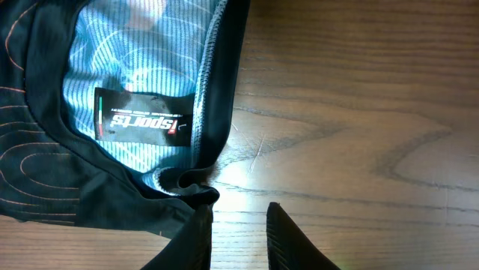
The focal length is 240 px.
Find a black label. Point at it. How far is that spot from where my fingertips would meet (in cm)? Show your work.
Where the fingertips would meet: at (236, 223), depth ≈ 9.5 cm
Black label: at (148, 118), depth ≈ 13.8 cm
Forward = object depth - fingertip depth = 13.8 - 9.5 = 4.3 cm
Right of the fingertips ≈ -5.0 cm
Down from the fingertips ≈ -4.3 cm
Total distance = √(forward² + right² + down²) = √(4.3² + (-5.0)² + (-4.3)²) = 7.9 cm
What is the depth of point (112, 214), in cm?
19.1
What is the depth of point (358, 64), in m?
0.161
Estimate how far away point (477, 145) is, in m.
0.186
